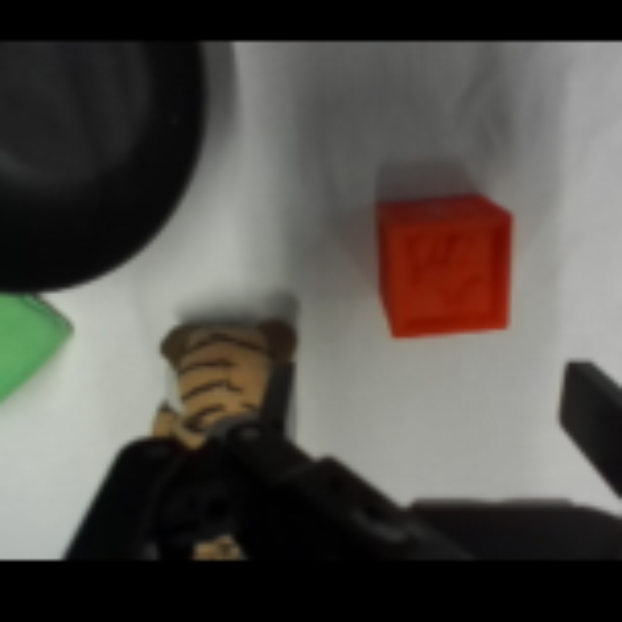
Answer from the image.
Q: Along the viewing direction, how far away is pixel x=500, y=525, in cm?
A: 8.2
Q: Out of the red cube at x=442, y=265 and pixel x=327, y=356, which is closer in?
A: red cube at x=442, y=265
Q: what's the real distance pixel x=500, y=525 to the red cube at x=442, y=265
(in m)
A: 0.153
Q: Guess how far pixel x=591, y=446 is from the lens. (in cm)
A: 13.0
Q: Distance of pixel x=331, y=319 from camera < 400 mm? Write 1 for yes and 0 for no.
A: 1
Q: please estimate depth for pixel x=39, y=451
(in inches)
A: 13.0
